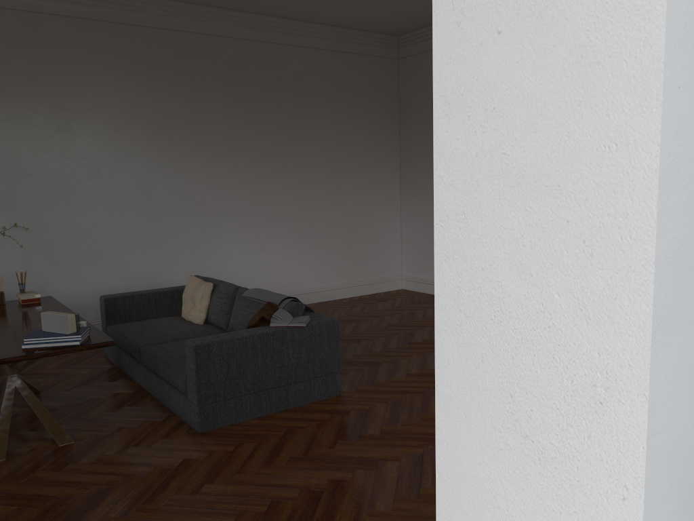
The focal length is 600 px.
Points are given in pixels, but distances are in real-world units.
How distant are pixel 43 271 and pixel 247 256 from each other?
8.29ft

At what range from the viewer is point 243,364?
4.41 meters

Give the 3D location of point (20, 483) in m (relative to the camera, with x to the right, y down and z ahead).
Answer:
(-1.95, 1.25, 3.60)

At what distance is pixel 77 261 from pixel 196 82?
8.72 ft

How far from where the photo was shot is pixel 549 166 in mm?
649

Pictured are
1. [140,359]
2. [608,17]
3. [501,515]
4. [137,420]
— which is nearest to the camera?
[608,17]

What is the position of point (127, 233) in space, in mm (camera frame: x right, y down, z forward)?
(-2657, -492, 7281)

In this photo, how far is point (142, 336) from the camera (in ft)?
18.3

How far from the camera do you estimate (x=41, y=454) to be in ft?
13.1

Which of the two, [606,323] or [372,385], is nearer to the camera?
[606,323]

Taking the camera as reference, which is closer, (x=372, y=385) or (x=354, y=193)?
(x=372, y=385)

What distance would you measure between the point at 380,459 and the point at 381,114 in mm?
6658

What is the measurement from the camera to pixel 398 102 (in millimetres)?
9510

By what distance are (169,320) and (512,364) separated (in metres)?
5.85

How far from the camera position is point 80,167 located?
6.90 meters

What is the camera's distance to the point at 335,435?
4152mm

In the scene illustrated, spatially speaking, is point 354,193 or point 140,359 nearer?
point 140,359

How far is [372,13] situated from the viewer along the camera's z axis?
26.5 feet

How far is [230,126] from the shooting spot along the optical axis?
791cm

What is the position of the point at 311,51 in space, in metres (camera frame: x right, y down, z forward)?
(-0.50, -3.15, 8.51)

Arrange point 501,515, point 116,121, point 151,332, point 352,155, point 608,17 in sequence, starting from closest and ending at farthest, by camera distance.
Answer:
point 608,17
point 501,515
point 151,332
point 116,121
point 352,155

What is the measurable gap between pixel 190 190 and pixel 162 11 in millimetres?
2149

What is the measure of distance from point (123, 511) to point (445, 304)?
3.06 m
